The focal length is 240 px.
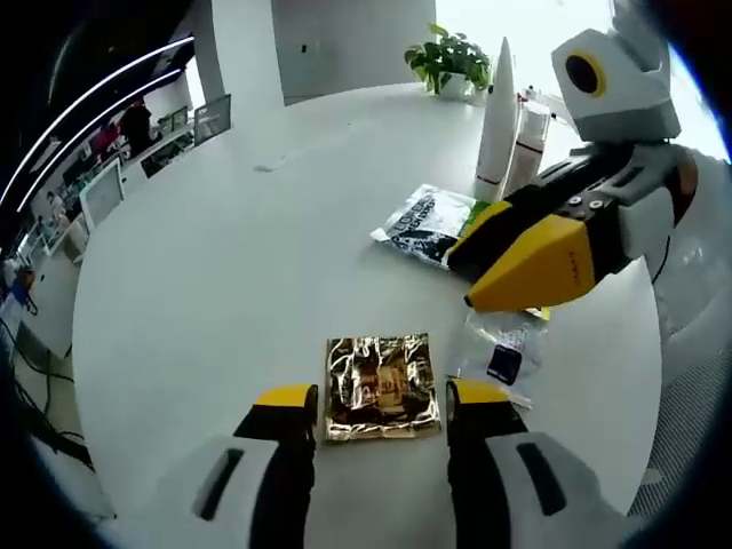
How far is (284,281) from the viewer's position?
0.180 metres

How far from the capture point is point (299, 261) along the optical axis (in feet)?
0.636

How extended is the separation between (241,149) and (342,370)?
533mm

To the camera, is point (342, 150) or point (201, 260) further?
point (342, 150)

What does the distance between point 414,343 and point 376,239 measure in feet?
0.312

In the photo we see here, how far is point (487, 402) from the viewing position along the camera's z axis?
75 millimetres

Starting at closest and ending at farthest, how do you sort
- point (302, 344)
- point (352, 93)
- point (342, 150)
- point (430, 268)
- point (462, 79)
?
point (302, 344), point (430, 268), point (342, 150), point (462, 79), point (352, 93)

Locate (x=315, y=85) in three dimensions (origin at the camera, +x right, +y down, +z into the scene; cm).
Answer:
(-72.6, -247.0, 236.8)

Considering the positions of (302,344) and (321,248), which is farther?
(321,248)

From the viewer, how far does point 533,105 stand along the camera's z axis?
0.143 m

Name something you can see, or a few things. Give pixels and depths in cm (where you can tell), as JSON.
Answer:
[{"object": "gold foil sachet", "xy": [381, 386], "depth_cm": 12.6}, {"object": "potted plant", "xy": [455, 60]}]

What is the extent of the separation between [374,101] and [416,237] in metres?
0.744

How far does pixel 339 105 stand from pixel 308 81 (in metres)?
2.713

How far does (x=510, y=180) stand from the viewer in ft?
0.639

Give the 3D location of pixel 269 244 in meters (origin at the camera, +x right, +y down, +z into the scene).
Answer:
(-0.095, -0.029, 0.211)

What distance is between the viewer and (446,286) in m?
0.170

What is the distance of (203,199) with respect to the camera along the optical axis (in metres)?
0.294

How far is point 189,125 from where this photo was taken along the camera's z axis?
61.51 inches
